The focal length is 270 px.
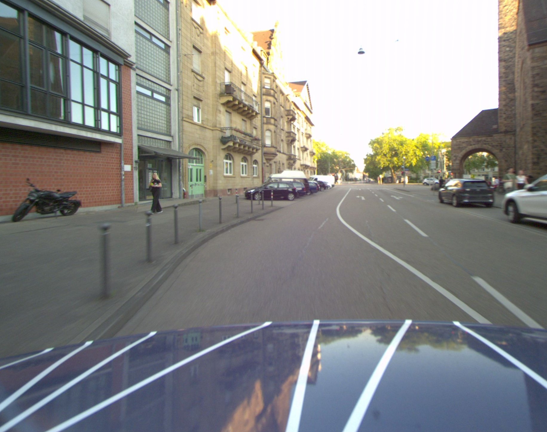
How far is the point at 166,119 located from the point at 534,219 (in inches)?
740

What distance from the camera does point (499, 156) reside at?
28818 mm

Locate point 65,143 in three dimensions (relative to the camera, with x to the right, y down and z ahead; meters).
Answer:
(-8.01, -2.95, 11.94)

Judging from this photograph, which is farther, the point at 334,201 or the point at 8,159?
the point at 334,201

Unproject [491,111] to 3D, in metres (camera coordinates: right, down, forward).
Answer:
(29.05, -13.70, 30.79)

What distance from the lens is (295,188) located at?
21352 mm

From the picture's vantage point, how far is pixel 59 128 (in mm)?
10818

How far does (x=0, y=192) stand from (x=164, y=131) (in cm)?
881

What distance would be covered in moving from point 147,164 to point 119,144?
16.9ft

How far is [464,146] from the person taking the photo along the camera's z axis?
31168 mm

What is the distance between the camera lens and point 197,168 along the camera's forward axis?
68.1 ft

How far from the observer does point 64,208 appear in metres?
11.1

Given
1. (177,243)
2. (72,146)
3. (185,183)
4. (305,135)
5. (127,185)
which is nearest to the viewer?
(177,243)

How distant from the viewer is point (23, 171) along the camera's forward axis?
35.4 ft

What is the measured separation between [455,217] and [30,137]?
52.2 ft

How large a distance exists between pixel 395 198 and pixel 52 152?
66.1 feet

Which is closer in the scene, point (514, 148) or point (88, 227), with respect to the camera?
point (88, 227)

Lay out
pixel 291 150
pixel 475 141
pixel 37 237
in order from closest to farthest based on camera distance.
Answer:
pixel 37 237 → pixel 475 141 → pixel 291 150

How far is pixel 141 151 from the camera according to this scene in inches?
605

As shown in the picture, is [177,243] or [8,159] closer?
[177,243]

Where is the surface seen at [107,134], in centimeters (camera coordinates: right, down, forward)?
(-708, -362, 1287)

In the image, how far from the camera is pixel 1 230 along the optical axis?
30.8ft

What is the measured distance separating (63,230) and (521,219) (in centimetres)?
1388
